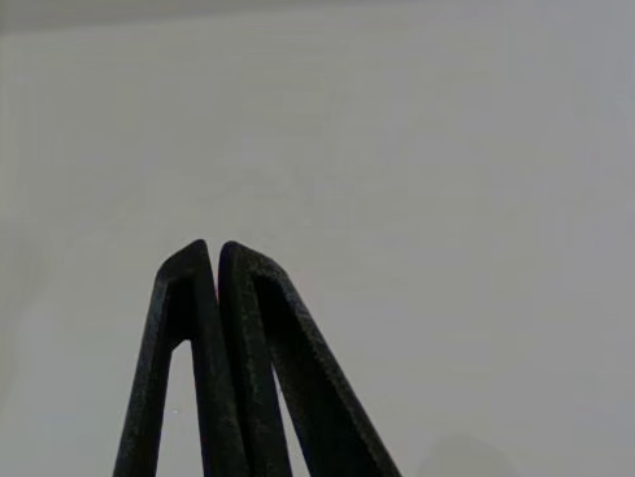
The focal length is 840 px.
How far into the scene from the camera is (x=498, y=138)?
0.327 metres

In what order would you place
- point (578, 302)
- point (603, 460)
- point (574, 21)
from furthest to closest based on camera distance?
point (574, 21) > point (578, 302) > point (603, 460)

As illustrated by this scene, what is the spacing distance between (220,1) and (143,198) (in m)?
0.113

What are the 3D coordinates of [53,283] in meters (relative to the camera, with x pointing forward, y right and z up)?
(0.268, -0.088, -0.015)

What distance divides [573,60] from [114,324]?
211 mm

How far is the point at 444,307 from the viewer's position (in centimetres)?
27.7

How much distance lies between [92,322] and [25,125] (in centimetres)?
9.6

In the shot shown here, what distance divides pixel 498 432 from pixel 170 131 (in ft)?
0.518

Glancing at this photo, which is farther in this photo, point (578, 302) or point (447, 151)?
point (447, 151)

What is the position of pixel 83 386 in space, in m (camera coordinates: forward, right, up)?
(0.244, -0.071, -0.045)

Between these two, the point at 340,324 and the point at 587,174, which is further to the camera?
the point at 587,174

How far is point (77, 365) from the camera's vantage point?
249 millimetres

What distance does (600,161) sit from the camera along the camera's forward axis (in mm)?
324

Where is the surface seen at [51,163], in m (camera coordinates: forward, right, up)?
(0.301, -0.099, 0.028)

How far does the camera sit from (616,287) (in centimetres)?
28.9

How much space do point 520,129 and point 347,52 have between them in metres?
0.074

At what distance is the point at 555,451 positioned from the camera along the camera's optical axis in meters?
0.249

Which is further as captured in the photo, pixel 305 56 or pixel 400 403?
pixel 305 56

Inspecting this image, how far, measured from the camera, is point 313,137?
320 mm

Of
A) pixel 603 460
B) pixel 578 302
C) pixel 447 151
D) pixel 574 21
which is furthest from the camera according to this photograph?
pixel 574 21

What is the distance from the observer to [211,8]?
36.1 cm

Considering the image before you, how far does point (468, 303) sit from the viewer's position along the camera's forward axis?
27.9 cm

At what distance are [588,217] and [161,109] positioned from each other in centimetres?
15.8
